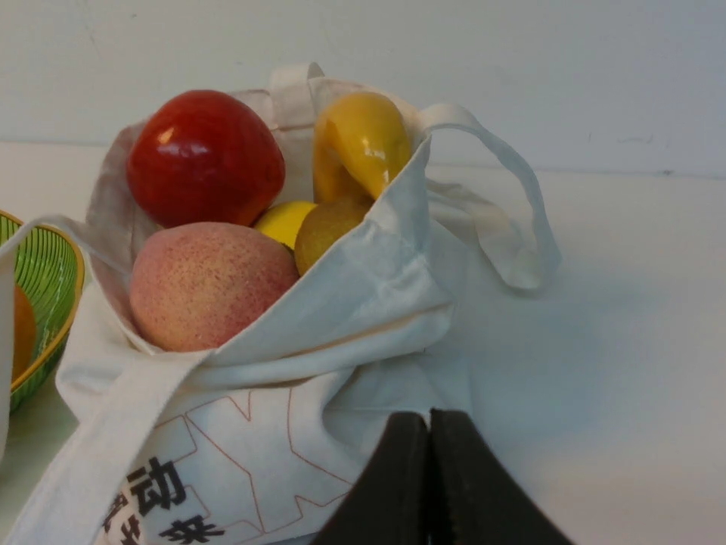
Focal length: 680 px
Of the surface at 558,149 and the surface at 255,462, the more distant from the viewpoint is the surface at 558,149.
Given the surface at 385,210 and the surface at 7,136, the farther one from the lens is the surface at 7,136.
The surface at 646,219 has a depth from the camera of 47.8 cm.
